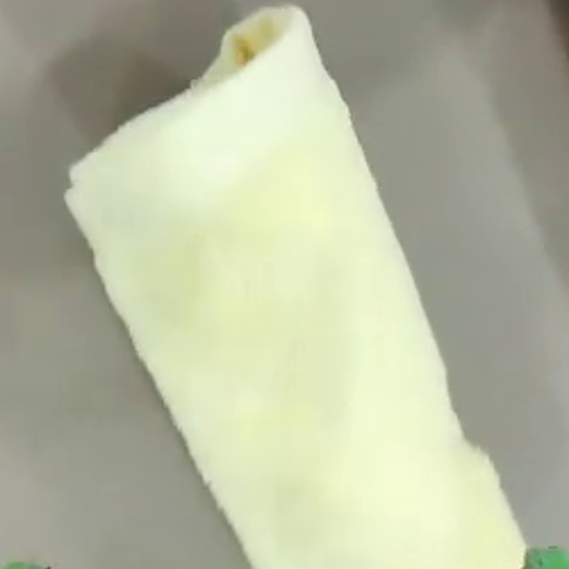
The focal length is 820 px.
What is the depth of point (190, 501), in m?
0.270
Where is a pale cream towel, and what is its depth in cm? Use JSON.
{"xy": [233, 219], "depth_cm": 19.2}
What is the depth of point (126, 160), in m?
0.191
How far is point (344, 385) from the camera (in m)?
0.207
